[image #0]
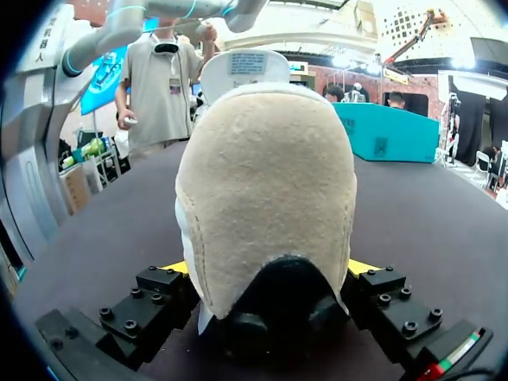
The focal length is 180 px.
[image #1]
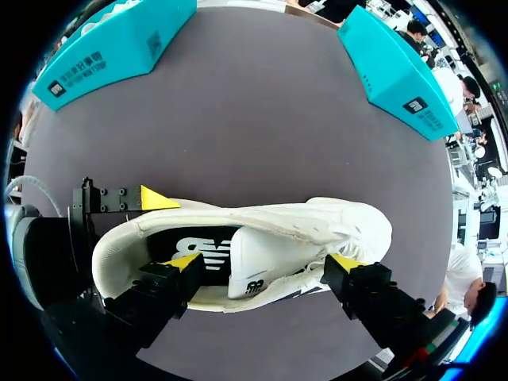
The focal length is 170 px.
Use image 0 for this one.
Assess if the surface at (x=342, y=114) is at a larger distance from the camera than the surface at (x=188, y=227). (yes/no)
yes

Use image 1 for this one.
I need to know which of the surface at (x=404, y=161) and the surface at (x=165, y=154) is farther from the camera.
the surface at (x=404, y=161)

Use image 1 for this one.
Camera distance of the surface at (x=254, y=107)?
around 19.8 cm

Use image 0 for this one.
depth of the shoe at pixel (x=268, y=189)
around 5.8 cm

